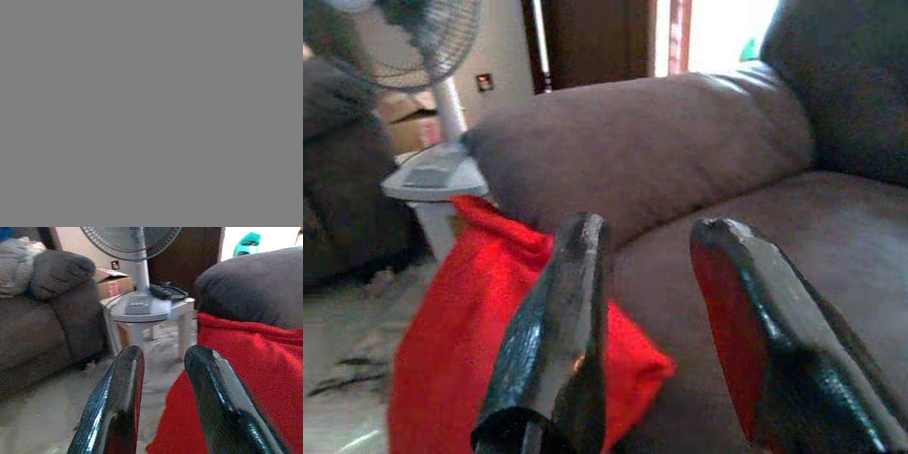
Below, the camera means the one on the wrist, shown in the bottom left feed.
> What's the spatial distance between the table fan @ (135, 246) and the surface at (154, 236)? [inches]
roughly 2.6 in
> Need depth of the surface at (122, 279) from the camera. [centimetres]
roughly 100.9 cm
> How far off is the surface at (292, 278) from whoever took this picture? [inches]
roughly 16.7 in
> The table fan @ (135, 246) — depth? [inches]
roughly 24.0 in
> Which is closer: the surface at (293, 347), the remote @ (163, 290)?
the surface at (293, 347)
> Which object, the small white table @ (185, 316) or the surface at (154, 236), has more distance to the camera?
the small white table @ (185, 316)
